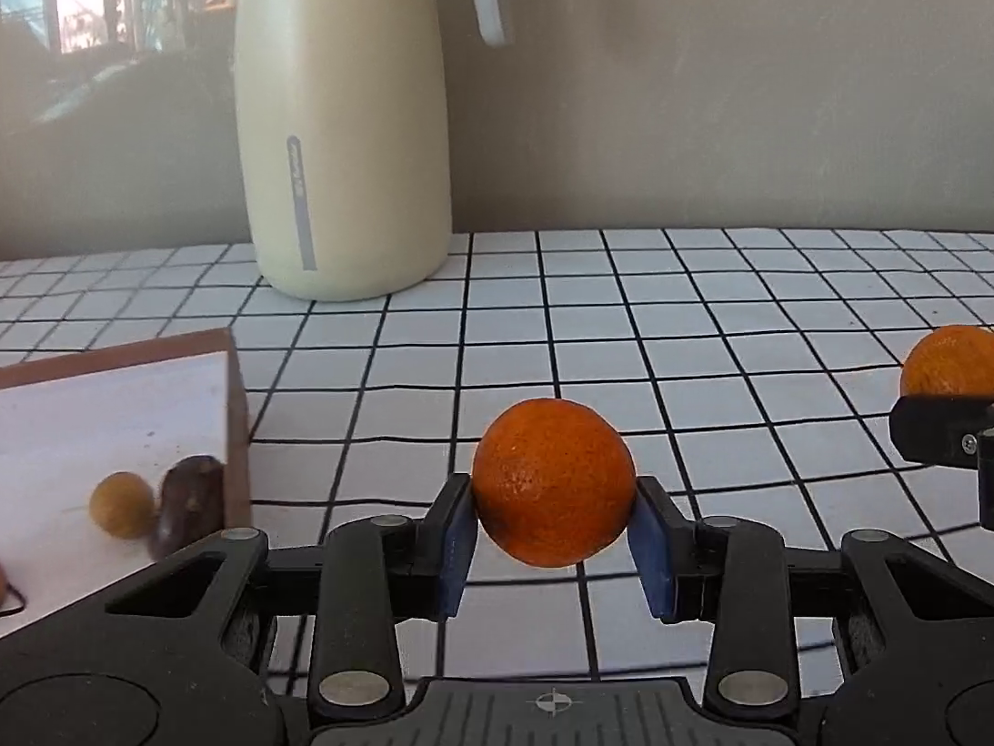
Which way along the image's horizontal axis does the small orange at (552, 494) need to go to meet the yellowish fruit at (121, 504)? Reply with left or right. left
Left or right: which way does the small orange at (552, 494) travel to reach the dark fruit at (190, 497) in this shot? left
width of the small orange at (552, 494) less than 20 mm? no
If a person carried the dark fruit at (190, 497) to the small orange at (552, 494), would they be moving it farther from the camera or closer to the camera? closer
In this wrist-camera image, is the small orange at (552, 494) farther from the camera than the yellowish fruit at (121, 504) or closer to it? closer
